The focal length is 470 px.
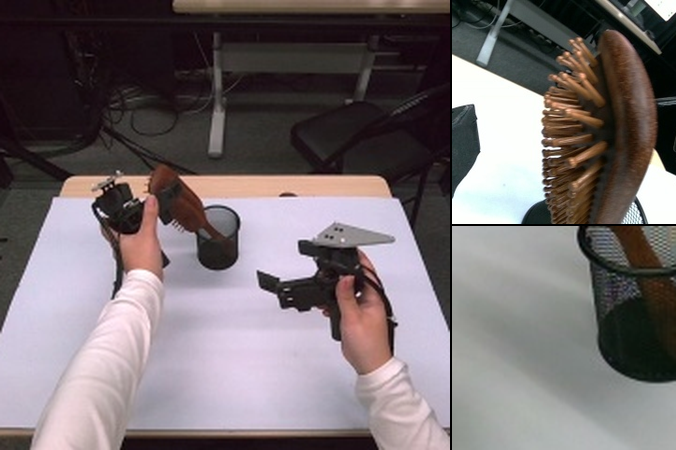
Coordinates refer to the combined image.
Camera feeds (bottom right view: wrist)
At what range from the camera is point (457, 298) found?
0.411 m

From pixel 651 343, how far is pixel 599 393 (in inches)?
2.02

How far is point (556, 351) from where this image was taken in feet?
1.156

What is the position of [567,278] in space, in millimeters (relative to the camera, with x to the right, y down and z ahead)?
(2, -52, 410)

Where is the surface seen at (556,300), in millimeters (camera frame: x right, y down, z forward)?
(-7, -32, 393)

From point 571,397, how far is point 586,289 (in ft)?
0.361

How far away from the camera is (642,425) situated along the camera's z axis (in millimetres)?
301

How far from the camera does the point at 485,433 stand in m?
0.312

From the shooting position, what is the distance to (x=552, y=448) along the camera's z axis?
0.978 feet

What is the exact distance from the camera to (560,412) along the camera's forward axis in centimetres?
31.6

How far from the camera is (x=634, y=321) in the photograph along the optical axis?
28.7 cm

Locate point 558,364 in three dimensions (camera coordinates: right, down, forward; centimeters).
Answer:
(-0.4, 1.9, 34.3)

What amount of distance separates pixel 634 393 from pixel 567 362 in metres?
0.055

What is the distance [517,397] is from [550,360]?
0.124 feet

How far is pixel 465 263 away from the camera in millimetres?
445

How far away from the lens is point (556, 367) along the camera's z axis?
0.343 m
